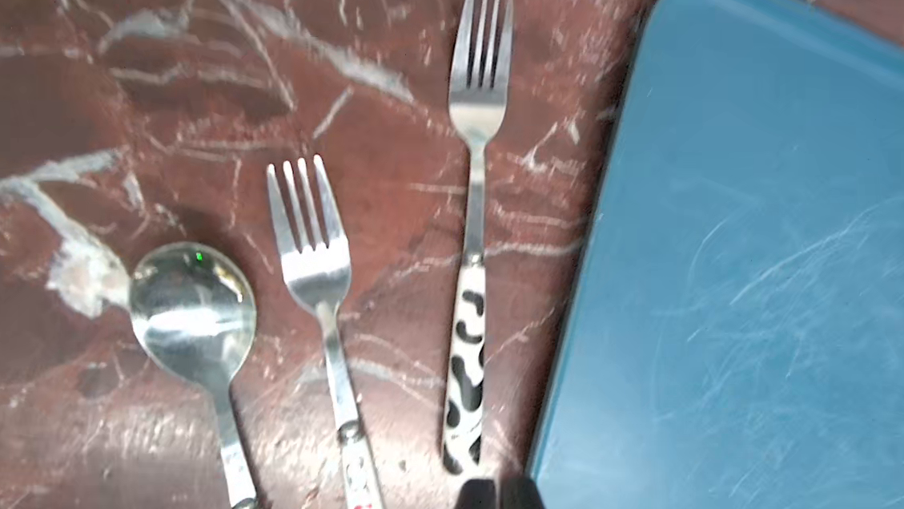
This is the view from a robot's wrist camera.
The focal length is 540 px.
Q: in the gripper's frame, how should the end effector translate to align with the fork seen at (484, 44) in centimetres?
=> 0.5 cm left, 4.2 cm up
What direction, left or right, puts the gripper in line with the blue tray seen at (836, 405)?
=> right
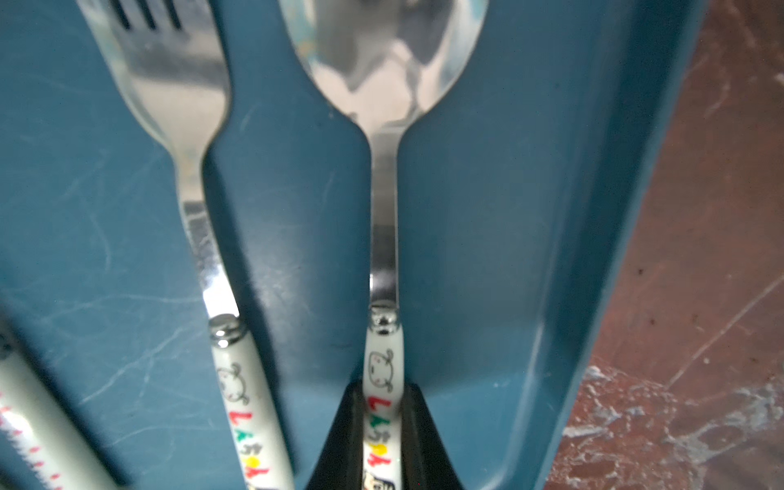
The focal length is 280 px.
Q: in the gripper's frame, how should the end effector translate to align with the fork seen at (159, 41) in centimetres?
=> 4.6 cm left, 9.7 cm up
